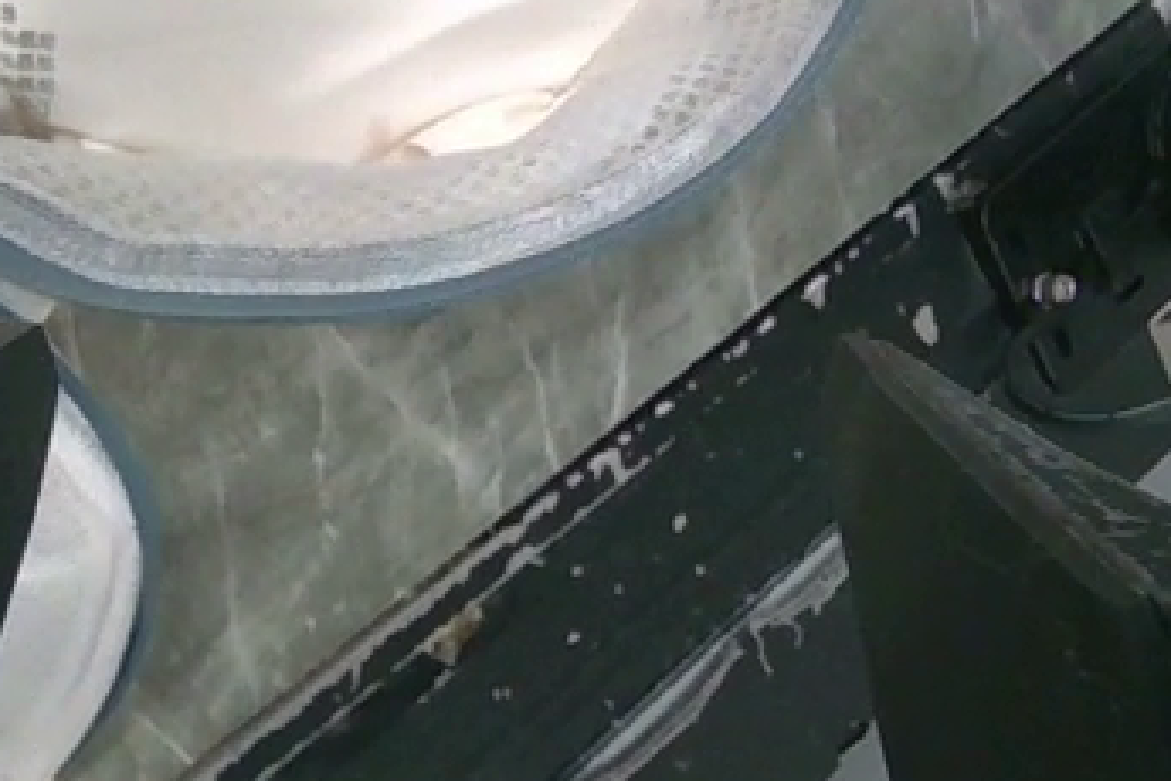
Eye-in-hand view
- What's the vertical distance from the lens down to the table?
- The camera is at 32cm.
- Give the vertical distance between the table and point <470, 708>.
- Its height is 0cm.
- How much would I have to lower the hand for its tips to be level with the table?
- The drop is 18cm.
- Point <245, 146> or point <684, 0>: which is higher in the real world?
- It's point <684, 0>.
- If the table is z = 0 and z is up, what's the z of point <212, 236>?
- Its height is 10cm.
